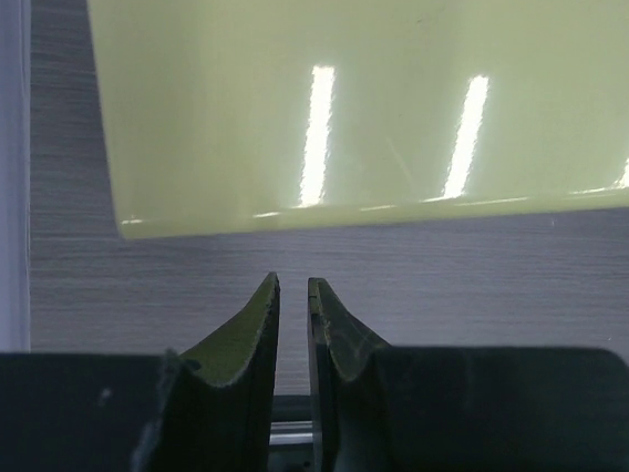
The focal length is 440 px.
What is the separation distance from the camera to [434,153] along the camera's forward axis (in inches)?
7.77

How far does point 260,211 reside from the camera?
0.625 feet

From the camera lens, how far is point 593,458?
31 millimetres

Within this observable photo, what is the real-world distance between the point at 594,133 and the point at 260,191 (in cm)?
16.2

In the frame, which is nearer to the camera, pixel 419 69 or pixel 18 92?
pixel 419 69

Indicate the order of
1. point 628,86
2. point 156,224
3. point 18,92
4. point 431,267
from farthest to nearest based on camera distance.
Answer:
point 431,267, point 18,92, point 628,86, point 156,224

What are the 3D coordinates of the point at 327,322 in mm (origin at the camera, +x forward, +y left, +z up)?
(100, -3, -20)

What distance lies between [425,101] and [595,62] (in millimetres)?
84

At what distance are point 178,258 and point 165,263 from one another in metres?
0.012

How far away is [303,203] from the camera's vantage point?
19.3 centimetres

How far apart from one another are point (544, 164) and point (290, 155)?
12.2 centimetres

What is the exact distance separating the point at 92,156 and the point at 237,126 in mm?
222

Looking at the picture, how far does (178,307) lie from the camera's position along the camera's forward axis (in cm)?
37.5

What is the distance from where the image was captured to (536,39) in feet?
0.631

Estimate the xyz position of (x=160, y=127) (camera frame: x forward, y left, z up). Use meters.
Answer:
(0.175, 0.063, 0.044)

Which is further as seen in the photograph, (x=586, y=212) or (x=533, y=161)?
(x=586, y=212)

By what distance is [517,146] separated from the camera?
20.3cm

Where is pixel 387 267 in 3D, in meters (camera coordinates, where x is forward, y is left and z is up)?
(0.402, -0.066, -0.029)

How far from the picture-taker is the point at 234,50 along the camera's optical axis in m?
0.172

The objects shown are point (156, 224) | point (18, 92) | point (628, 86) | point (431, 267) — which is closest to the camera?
point (156, 224)

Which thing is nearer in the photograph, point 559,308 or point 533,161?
point 533,161

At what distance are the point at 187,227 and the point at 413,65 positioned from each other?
0.120 meters

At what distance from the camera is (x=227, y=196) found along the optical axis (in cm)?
18.7
